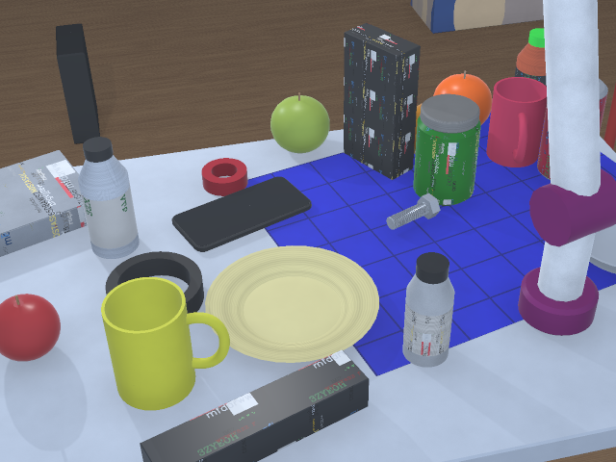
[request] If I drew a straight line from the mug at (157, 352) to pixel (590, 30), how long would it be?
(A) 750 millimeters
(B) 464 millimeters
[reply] B
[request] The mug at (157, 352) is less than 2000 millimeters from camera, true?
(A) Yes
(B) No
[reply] A
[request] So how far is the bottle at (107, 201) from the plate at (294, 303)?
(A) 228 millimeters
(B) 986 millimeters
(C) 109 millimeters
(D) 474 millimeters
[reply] A
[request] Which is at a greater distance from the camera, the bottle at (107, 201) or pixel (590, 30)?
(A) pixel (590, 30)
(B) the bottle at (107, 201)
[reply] B
